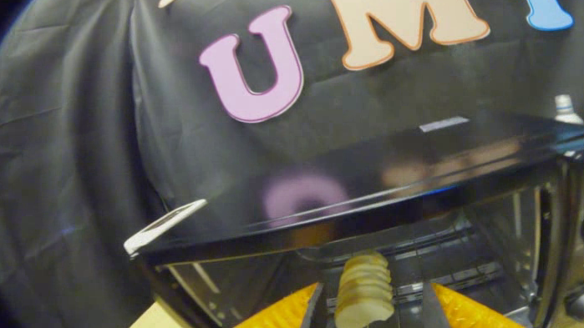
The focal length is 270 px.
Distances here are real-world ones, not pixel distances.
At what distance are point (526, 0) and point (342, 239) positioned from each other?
732 millimetres

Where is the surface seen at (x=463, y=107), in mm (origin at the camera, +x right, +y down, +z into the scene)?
(355, -149, 490)

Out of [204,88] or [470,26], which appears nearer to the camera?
[470,26]

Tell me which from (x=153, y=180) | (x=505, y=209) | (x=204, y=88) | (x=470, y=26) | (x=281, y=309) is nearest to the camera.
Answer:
(x=281, y=309)

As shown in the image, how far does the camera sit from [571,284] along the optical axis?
79 millimetres

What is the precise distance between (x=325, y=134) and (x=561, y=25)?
0.688m

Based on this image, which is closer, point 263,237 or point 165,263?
point 263,237

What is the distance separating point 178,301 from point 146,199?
2.480 feet

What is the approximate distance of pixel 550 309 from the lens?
0.298 ft

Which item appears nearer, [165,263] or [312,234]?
[312,234]

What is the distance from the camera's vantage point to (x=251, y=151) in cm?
72.0

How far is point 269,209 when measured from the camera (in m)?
0.161

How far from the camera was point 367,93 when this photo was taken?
0.558 m

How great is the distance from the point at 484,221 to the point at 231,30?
2.443 feet

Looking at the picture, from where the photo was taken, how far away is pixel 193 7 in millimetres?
693

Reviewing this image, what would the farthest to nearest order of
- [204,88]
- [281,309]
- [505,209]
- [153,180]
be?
[153,180]
[204,88]
[505,209]
[281,309]

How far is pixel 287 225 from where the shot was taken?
121 mm

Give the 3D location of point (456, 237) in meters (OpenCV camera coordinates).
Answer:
(0.195, 0.104, 0.276)

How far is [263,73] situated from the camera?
0.644 meters

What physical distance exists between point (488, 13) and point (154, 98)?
0.967 metres

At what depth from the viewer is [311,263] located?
0.350 meters

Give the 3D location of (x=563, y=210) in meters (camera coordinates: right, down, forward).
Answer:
(0.127, 0.025, 0.081)

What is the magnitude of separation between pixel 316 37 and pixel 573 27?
0.652 metres
